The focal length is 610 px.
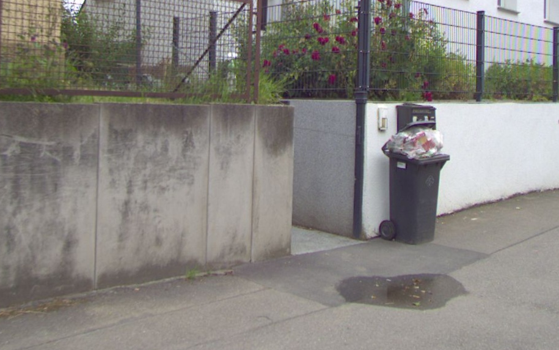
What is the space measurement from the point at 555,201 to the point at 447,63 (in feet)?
7.34

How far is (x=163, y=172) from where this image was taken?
448 centimetres

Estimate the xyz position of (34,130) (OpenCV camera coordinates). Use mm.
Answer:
(-1555, -268, 3727)

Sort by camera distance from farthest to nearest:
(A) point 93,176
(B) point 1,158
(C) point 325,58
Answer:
1. (C) point 325,58
2. (A) point 93,176
3. (B) point 1,158

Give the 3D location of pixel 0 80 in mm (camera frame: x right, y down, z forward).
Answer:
(-1800, -579, 3736)

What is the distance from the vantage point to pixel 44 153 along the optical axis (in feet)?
12.5

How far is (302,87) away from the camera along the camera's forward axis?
8.21 m

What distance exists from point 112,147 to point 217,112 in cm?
99

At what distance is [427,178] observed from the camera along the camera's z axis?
241 inches

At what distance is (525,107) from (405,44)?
8.69 feet

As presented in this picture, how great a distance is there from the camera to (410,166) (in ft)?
20.1

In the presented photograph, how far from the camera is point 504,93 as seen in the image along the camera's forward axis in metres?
9.67

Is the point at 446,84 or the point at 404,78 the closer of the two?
the point at 404,78

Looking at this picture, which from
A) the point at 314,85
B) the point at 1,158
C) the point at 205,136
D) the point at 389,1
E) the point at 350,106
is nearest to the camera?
the point at 1,158

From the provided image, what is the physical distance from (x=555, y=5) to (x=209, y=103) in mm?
10711

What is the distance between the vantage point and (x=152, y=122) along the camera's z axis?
14.3ft

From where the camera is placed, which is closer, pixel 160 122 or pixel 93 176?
pixel 93 176

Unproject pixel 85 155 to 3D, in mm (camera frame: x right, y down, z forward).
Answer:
(-1314, -128, 4015)

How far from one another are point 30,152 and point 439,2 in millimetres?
7401

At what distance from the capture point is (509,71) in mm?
10702

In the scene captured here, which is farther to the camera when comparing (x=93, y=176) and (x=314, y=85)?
(x=314, y=85)

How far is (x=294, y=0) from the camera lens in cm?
842

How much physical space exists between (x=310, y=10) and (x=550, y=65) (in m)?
5.44
